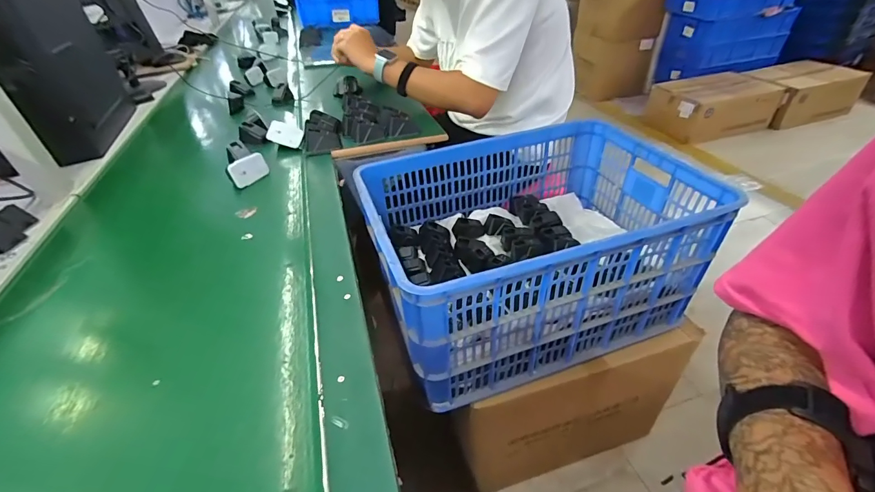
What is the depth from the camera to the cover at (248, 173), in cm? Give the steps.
Opposite edges: (231, 179), (265, 161)
Actual size across the view ≈ 7.1 cm
Size in pixels = √((265 − 231)² + (179 − 161)²) = 38 px
Focal length ≈ 390 px
Depth = focal length × actual size ÷ size in pixels = 390 × 7.1 ÷ 38 = 72.9 cm
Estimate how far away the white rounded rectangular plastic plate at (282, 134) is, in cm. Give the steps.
Opposite edges: (268, 129), (302, 139)
Actual size across the view ≈ 7.5 cm
Size in pixels = √((302 − 268)² + (139 − 129)²) = 35 px
Depth = focal length × actual size ÷ size in pixels = 390 × 7.5 ÷ 35 = 83.6 cm
